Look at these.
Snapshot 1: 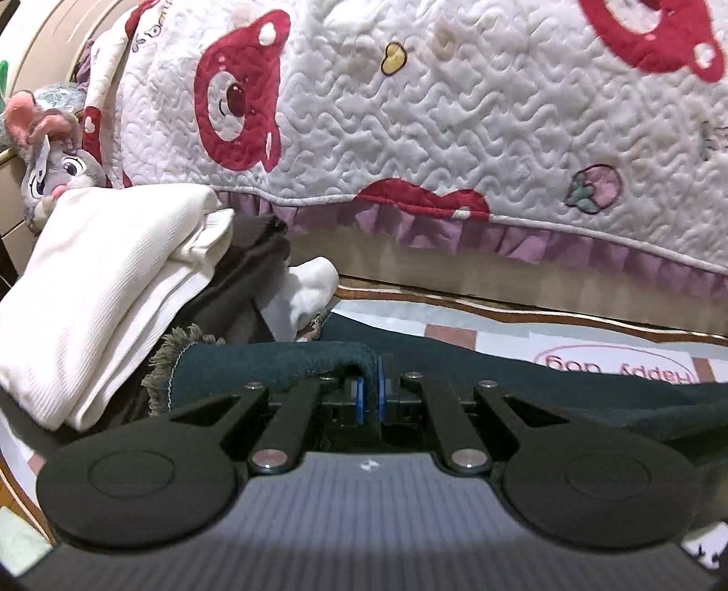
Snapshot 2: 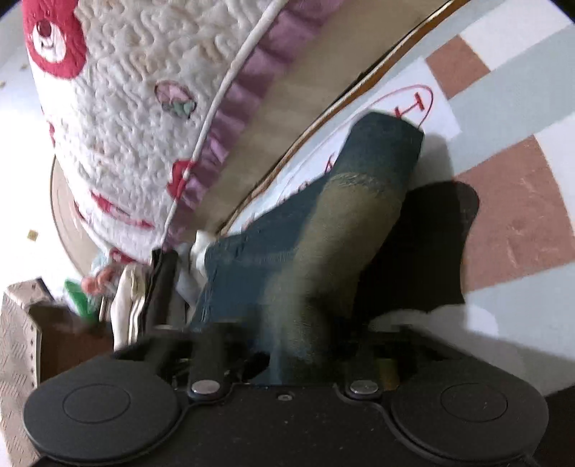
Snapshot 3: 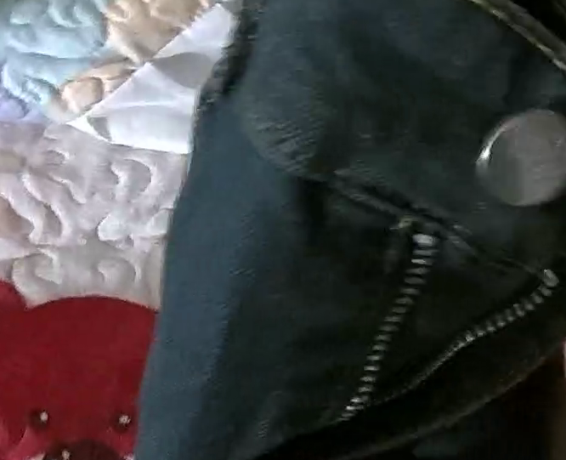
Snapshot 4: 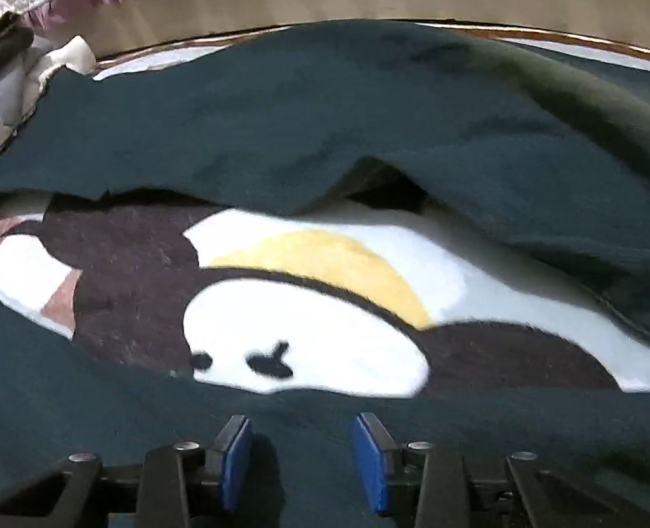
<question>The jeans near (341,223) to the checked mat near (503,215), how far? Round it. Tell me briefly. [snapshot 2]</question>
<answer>Around 0.08 m.</answer>
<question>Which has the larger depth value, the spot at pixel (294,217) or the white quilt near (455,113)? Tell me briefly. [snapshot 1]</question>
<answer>Probably the spot at pixel (294,217).</answer>
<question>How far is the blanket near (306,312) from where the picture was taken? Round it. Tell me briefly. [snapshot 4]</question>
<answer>About 0.21 m from the camera.</answer>
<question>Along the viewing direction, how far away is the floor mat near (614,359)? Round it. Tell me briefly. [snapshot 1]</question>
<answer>Estimated at 0.36 m.</answer>
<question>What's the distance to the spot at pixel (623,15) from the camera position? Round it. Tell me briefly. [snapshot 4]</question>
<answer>Roughly 0.30 m.</answer>
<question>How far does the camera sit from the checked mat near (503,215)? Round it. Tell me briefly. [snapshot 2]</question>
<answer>It's 0.09 m away.</answer>
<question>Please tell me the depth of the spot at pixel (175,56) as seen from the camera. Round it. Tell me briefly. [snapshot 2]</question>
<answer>0.24 m or so.</answer>
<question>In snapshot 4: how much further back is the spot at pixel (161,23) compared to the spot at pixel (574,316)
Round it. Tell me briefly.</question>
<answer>About 0.38 m further away.</answer>
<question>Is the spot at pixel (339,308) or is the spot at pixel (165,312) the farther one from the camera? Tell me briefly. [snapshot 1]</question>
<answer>I think the spot at pixel (339,308).</answer>
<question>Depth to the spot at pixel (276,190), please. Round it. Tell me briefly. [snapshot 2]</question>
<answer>Close to 0.40 m.</answer>
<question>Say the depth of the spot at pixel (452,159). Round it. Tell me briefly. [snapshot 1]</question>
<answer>Approximately 0.37 m.</answer>
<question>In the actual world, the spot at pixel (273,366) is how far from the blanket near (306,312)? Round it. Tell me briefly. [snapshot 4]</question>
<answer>Looks like 0.03 m.</answer>
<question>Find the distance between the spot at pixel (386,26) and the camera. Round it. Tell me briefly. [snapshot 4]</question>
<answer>Depth: 0.31 m.</answer>
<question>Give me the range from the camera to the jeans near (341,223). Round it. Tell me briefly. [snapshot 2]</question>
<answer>Approximately 0.11 m.</answer>
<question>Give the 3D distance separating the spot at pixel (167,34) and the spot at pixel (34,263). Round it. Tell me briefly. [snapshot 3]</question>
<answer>Best guess: 0.15 m.</answer>
